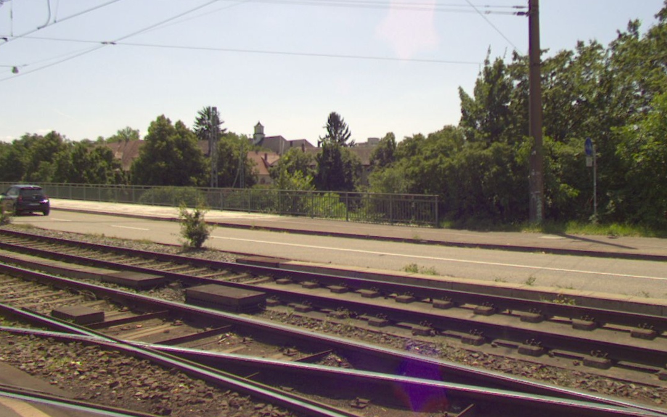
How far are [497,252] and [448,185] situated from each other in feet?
31.0

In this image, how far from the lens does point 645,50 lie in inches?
974

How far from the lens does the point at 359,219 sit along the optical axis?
87.4ft

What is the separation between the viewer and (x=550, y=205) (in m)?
22.7

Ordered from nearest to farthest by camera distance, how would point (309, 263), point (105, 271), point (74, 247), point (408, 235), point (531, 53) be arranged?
point (105, 271)
point (309, 263)
point (74, 247)
point (408, 235)
point (531, 53)

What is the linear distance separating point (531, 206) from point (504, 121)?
4380 millimetres

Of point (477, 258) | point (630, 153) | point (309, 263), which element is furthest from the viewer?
point (630, 153)

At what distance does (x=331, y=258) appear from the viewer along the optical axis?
554 inches

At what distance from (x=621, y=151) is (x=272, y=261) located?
46.8 feet

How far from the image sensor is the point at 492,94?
24775 mm

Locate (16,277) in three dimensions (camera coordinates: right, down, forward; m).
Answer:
(-5.71, 1.21, 11.29)

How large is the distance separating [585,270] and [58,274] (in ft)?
33.1

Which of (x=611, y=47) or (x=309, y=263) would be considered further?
(x=611, y=47)

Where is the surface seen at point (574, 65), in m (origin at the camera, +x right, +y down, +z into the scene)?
(10.41, -6.03, 26.13)

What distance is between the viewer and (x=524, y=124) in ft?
81.6

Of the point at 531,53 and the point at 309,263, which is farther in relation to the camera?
the point at 531,53

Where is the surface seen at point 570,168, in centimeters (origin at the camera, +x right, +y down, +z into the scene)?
(867, -141, 2232)

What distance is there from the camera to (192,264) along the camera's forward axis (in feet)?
42.2

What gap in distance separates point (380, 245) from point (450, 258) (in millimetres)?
3619

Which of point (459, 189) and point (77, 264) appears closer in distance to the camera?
point (77, 264)

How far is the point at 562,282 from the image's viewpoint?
10.3 m

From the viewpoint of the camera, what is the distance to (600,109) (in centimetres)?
2308

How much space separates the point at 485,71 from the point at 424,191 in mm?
5471
